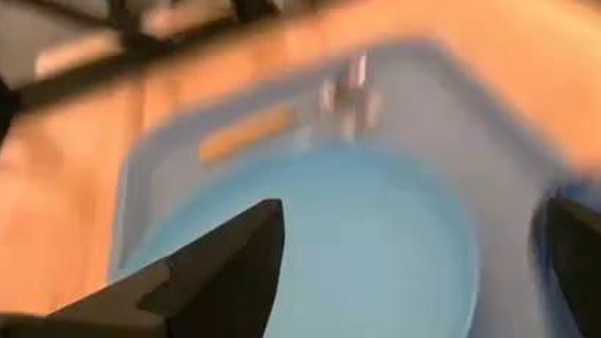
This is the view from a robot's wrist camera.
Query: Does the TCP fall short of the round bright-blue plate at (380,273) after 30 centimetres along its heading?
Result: no
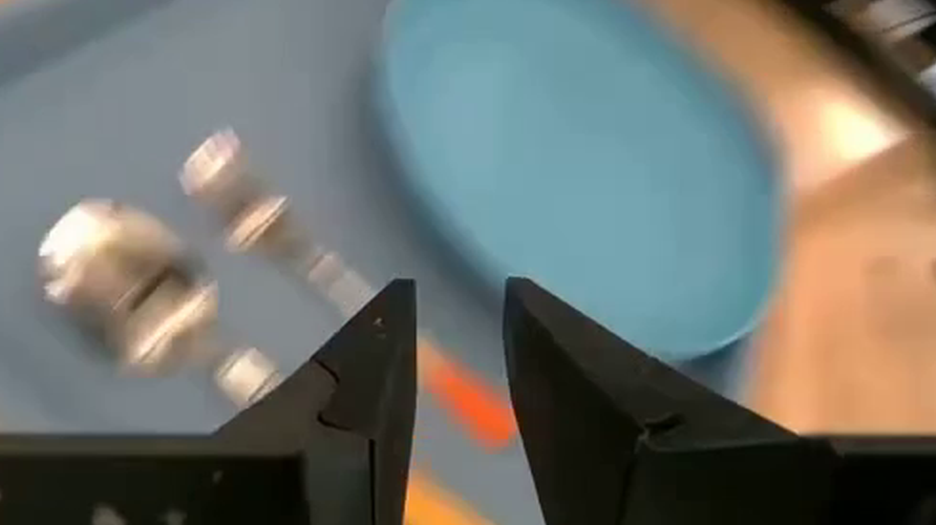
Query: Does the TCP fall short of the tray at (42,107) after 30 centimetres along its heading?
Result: no
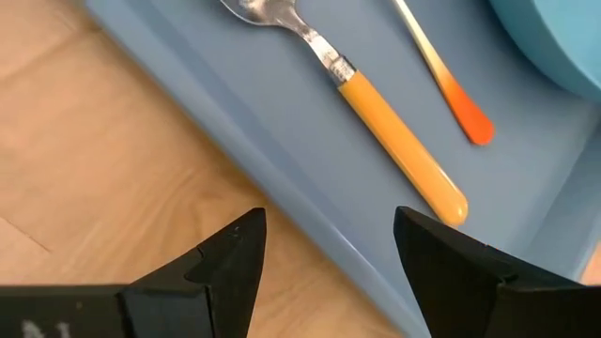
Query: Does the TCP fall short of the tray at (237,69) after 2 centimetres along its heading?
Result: yes
